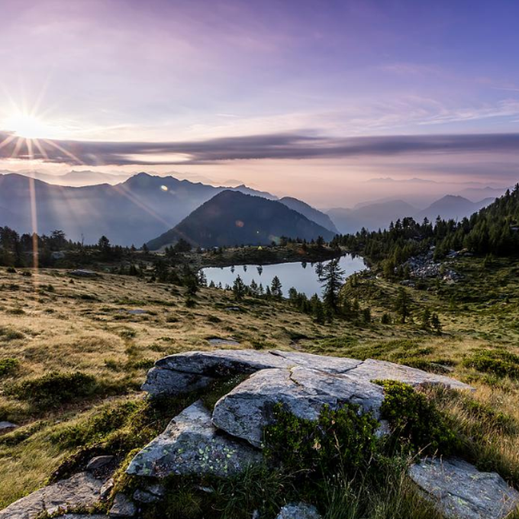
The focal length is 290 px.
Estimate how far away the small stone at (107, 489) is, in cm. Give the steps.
Edge pixels: (112, 478), (100, 499)
Actual size ≈ 42.3 cm
Size in the image = √((112 − 100)² + (499 − 478)²) = 24 px
Depth = focal length × actual size ÷ size in the image = 290 × 42.3 ÷ 24 = 511.1 cm
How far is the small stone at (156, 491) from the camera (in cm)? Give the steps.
Edge pixels: (145, 489), (165, 489)
Actual size ≈ 32.6 cm
Size in the image = 165 − 145 = 20 px
Depth = focal length × actual size ÷ size in the image = 290 × 32.6 ÷ 20 = 472.7 cm
